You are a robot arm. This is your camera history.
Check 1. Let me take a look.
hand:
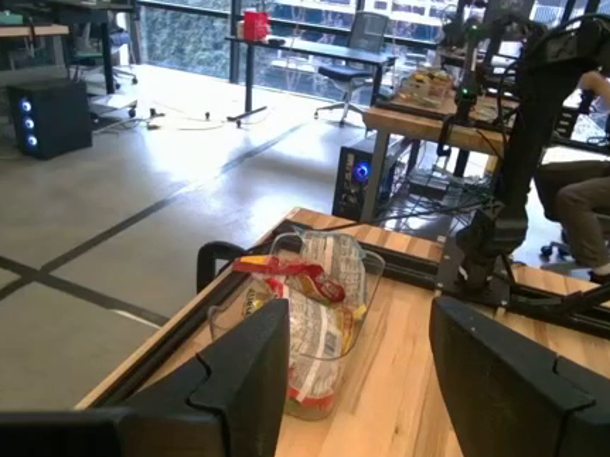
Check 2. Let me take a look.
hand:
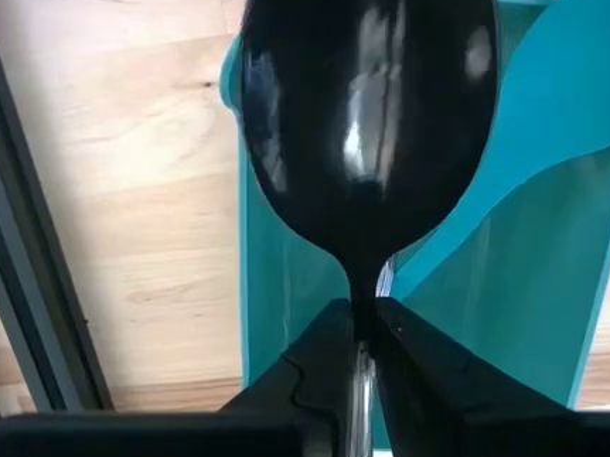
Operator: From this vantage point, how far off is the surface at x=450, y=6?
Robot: The camera is 0.08 m from the surface at x=450, y=6.
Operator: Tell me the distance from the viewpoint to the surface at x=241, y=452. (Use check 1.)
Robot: Depth: 0.06 m.
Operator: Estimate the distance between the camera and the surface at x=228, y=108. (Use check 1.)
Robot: The camera is 4.89 m from the surface at x=228, y=108.
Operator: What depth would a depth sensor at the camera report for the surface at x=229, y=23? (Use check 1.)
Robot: Maybe 5.10 m.
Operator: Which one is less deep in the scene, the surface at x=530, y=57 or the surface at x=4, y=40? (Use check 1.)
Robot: The surface at x=530, y=57 is closer.
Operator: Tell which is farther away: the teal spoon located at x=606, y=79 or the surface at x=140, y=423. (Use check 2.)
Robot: The teal spoon located at x=606, y=79 is more distant.
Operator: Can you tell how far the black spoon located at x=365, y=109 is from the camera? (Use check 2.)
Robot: 0.09 m, roughly.
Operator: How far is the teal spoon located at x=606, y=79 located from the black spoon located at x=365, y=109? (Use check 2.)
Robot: 0.06 m
